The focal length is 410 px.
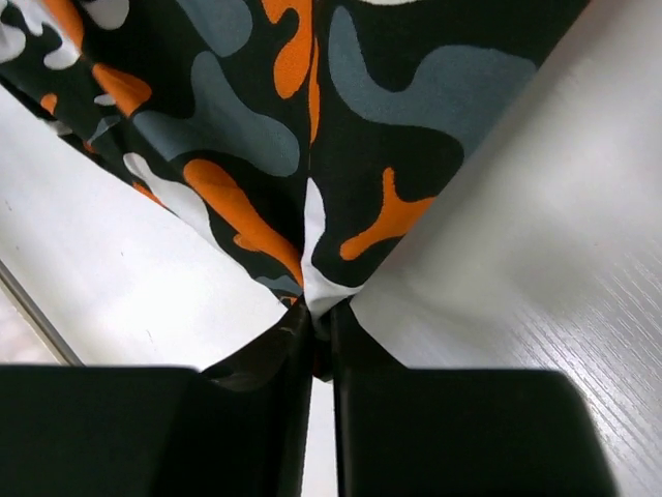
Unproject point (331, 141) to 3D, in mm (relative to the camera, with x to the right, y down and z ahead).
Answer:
(-1, -26, 98)

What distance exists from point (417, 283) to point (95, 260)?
22.0 cm

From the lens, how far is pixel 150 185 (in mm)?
161

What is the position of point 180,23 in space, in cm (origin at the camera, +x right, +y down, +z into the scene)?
(-5.0, -7.3, 12.9)

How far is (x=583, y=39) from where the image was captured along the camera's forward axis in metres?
0.093

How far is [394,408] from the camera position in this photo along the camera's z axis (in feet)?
0.104

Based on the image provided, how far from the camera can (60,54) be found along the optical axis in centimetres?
14.8

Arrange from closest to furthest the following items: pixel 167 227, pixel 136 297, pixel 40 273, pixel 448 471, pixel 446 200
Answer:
1. pixel 448 471
2. pixel 446 200
3. pixel 167 227
4. pixel 136 297
5. pixel 40 273

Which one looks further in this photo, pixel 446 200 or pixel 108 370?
pixel 446 200

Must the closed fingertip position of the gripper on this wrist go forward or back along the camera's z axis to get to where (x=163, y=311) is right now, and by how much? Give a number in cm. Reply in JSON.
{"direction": "forward", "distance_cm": 9.3}

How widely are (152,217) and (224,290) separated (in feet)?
0.180

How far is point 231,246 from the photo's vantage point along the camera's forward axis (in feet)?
0.511

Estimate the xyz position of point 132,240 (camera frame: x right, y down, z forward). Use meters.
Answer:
(-0.114, -0.005, 0.229)

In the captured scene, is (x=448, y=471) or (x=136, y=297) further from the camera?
(x=136, y=297)

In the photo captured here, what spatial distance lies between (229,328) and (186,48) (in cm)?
13.6

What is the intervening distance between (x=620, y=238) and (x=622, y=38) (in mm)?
49

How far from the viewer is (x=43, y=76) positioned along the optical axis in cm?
15.6

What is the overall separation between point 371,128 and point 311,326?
2.65 inches

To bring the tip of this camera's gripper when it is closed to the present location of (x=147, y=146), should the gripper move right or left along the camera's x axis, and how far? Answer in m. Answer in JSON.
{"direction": "left", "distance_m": 0.063}

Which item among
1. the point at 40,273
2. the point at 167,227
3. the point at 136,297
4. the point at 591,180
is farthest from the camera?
the point at 40,273

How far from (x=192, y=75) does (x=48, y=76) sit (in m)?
0.066

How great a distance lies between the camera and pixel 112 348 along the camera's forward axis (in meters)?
0.304

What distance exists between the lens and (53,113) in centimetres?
16.4

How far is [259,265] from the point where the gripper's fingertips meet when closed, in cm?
2.6

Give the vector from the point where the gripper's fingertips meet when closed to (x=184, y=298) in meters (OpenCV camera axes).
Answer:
(-0.077, 0.009, 0.076)

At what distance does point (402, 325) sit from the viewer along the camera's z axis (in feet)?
0.501
